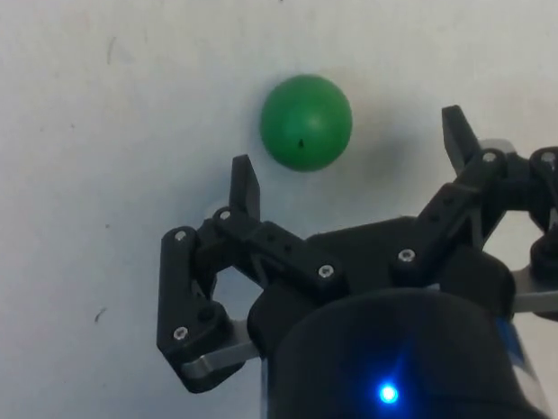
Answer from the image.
The estimated depth of point column 211, row 413 from the camera is 0.405 m.
The scene depth at point column 364, row 163 is 0.293 m.
From the lens, point column 199, row 117 is about 0.274 m away.
Looking through the camera, point column 218, row 293 is about 0.340 m away.
Taking depth into account, point column 218, row 293 and point column 27, row 259 are 0.112 m apart.
The scene depth at point column 519, row 19 is 0.255 m.
Out of point column 385, row 81 and point column 27, row 259, closest to the camera is point column 385, row 81.
Point column 385, row 81 and point column 364, row 163 sit about 0.045 m from each other.
